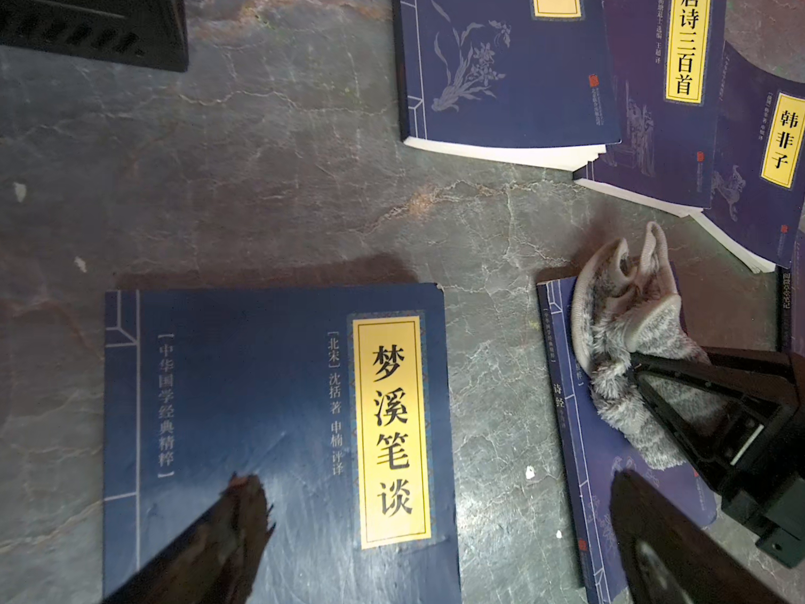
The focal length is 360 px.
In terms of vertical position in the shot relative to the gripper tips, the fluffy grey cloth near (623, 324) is further up.
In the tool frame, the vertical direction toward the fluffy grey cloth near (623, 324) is down.
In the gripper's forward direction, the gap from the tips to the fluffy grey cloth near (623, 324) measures 119 mm.
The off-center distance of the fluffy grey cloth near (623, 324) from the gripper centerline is 110 mm right.
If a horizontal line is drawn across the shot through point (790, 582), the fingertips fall above it.
